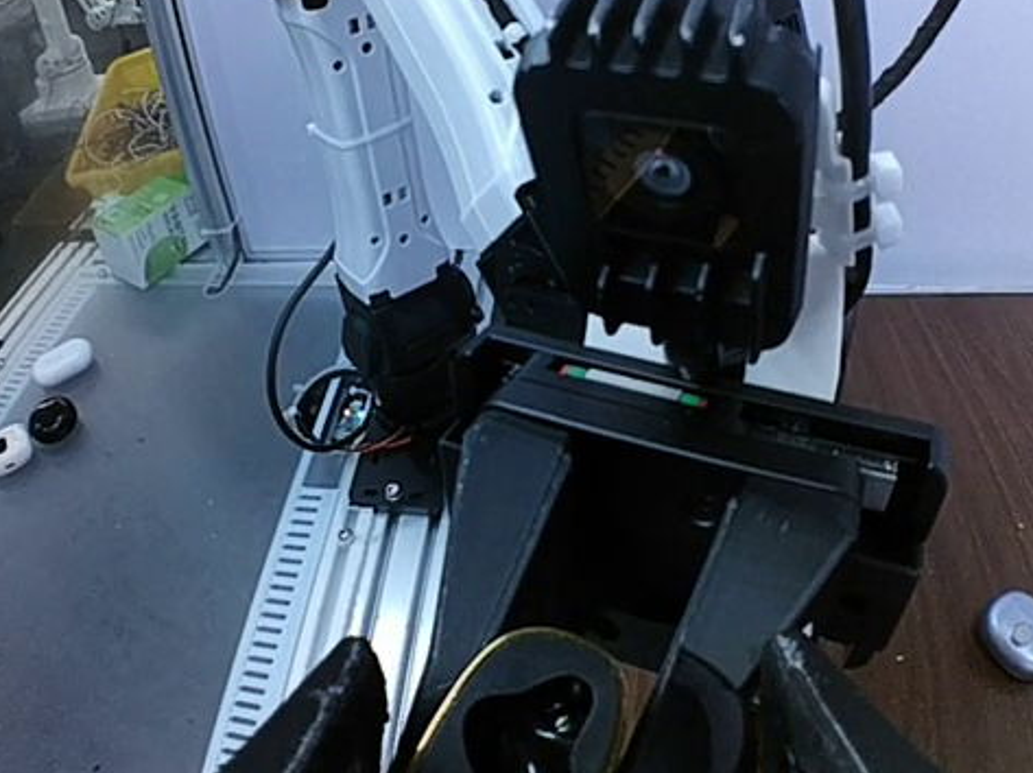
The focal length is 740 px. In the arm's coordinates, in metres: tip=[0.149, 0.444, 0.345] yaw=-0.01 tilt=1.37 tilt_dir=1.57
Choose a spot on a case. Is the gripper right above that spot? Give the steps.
Case: at (533, 726)
Spot straight below the gripper: (572, 676)
Offset right in the image ≈ -0.005 m
Offset up in the image ≈ -0.009 m
Image right, in the arm's axes = (cos(yaw), sin(yaw)) = (cos(-0.01), sin(-0.01)) = (1.000, -0.010)
Image up, in the arm's axes = (-sin(yaw), cos(yaw)) = (0.010, 1.000)
Move = offset right · image right + offset up · image up = -0.005 · (1.000, -0.010) + (-0.009) · (0.010, 1.000) = (-0.005, -0.009) m
Target = tip + move = (0.149, 0.444) + (-0.005, -0.009) = (0.144, 0.435) m
Length of the move = √((-0.005)² + (-0.009)²) = 0.010 m
Lined up (within 0.02 m)? 0.010 < 0.02, so yes
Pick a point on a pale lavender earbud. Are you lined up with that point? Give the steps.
Pale lavender earbud: at (1020, 634)
Spot straight below the gripper: (572, 676)
Offset right in the image ≈ 0.275 m
Offset up in the image ≈ 0.127 m
Image right, in the arm's axes = (cos(yaw), sin(yaw)) = (cos(-0.01), sin(-0.01)) = (1.000, -0.010)
Image up, in the arm's axes = (-sin(yaw), cos(yaw)) = (0.010, 1.000)
Move = offset right · image right + offset up · image up = 0.275 · (1.000, -0.010) + 0.127 · (0.010, 1.000) = (0.276, 0.124) m
Target = tip + move = (0.149, 0.444) + (0.276, 0.124) = (0.425, 0.568) m
Length of the move = √(0.276² + 0.124²) = 0.303 m
Lined up (within 0.02 m)? 0.303 ≥ 0.02, so no
